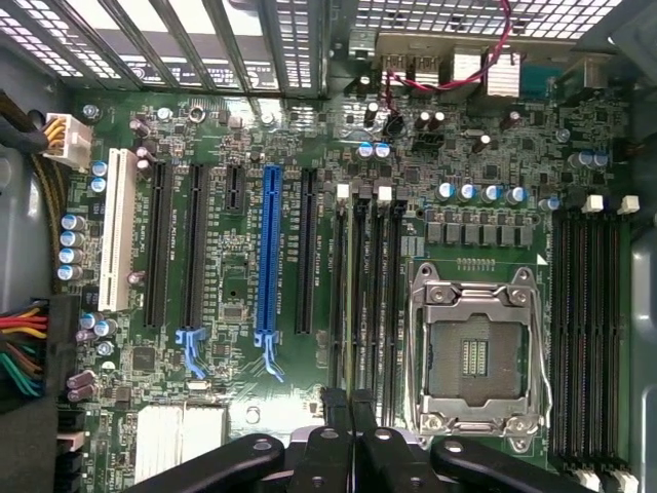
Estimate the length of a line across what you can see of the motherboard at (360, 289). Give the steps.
Real span ≈ 31.0 cm
Opposite edges: (69, 291), (626, 289)
Span in the image = sqrt((626 - 69)^2 + (291 - 289)^2) = 557 px
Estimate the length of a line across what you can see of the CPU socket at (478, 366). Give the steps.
Real span ≈ 8.3 cm
Opposite edges: (475, 434), (483, 281)
Span in the image = sqrt((483 - 475)^2 + (434 - 281)^2) = 153 px
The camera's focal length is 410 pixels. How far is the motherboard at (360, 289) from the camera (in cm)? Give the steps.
Distance from the camera = focal length * real span / span in the image = 410 * 31.0 / 557 = 22.8 cm
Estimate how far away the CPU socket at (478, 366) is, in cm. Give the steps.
Distance from the camera = focal length * real span / span in the image = 410 * 8.3 / 153 = 22.2 cm
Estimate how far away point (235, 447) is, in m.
0.089
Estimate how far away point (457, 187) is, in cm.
22.7
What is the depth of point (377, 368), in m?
0.220
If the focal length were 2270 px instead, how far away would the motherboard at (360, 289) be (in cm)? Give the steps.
Distance from the camera = focal length * real span / span in the image = 2270 * 31.0 / 557 = 126.3 cm
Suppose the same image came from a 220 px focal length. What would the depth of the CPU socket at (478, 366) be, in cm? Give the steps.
Distance from the camera = focal length * real span / span in the image = 220 * 8.3 / 153 = 11.9 cm
